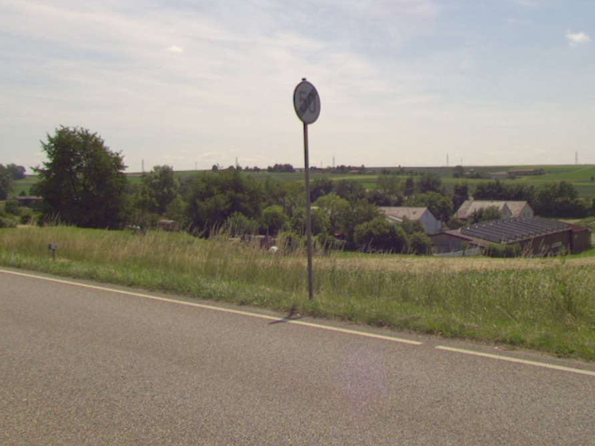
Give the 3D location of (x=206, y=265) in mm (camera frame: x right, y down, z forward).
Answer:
(-1790, 796, 13275)

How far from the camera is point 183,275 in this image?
1323 cm

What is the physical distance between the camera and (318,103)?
9530mm

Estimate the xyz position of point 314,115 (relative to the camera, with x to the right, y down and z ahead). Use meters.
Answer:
(0.24, -1.50, 9.43)

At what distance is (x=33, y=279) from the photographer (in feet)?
38.7

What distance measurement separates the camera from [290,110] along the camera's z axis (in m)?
8.82

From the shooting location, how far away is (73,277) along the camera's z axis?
11.9 metres

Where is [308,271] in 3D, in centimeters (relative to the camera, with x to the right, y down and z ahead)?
(21, 81, 1190)

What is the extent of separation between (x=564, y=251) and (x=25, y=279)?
8823 mm

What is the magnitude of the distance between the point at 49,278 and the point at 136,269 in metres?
2.23

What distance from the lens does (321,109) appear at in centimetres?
939

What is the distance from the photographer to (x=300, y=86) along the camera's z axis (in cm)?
925

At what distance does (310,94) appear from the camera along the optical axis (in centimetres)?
942

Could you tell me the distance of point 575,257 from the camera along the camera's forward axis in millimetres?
9444
